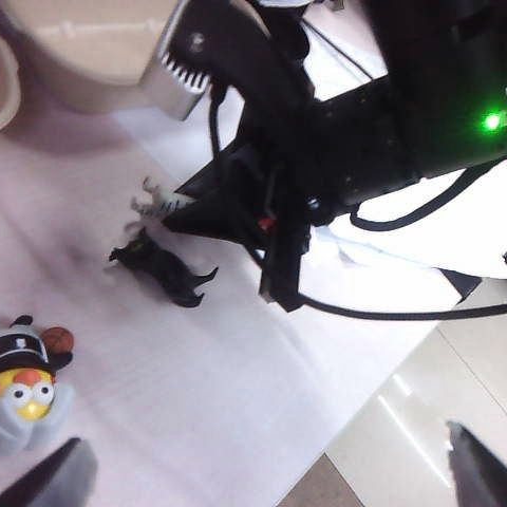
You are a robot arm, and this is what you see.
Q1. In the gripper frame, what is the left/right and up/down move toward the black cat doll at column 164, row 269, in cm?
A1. Move the gripper 7.6 centimetres to the left and 6.0 centimetres down.

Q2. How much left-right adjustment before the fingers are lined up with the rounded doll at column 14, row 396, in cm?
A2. Estimate: 10.8 centimetres to the left.

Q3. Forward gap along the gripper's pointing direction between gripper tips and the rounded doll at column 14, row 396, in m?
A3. 0.071 metres in the pointing direction.

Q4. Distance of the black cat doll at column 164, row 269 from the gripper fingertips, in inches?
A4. My estimate: 7.6 inches.

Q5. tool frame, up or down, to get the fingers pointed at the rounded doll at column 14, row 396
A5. To aim directly at the rounded doll at column 14, row 396, the end effector must shift, in its own frame, down.

